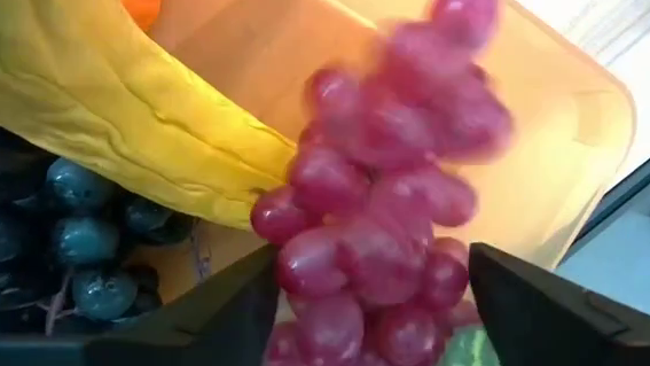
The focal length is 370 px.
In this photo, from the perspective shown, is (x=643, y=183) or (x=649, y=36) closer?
(x=649, y=36)

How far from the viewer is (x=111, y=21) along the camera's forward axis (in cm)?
7.7

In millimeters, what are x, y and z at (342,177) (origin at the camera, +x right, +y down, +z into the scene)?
(4, -1, 93)

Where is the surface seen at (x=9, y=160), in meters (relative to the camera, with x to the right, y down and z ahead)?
(-0.082, -0.006, 0.100)

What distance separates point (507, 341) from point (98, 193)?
0.373 feet

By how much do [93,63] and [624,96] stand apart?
22.5 cm

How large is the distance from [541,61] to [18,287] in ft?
0.72

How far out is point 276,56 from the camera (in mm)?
147

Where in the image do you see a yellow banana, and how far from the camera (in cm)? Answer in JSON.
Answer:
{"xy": [123, 108], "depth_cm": 8.6}

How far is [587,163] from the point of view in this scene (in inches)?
7.42

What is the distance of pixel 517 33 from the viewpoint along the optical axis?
0.16 m

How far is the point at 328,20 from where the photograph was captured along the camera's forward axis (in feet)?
0.48

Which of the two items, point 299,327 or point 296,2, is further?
point 296,2

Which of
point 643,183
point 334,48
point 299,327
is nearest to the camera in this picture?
point 299,327

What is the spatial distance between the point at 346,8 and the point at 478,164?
0.308 feet

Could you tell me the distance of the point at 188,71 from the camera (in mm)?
101

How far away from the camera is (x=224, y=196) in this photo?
0.381 ft

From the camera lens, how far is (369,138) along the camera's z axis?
0.305 ft
